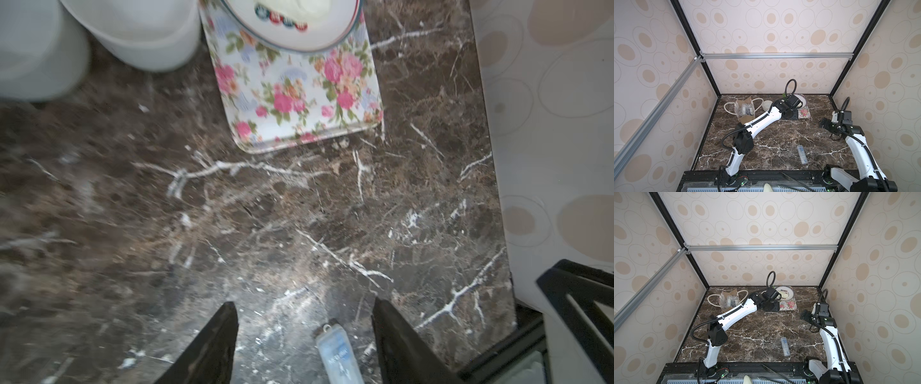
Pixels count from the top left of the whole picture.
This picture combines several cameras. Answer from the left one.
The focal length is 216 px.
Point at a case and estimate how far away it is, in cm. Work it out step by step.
Location: (339, 355)
Endpoints: (321, 361), (352, 349)
Size in the image = sqrt((352 - 321)^2 + (361 - 349)^2) = 33 px
Real size: about 4.4 cm
Depth = focal length * real size / size in the image = 216 * 4.4 / 33 = 28.8 cm
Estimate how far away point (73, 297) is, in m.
0.212
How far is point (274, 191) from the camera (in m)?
0.275
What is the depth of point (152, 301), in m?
0.233
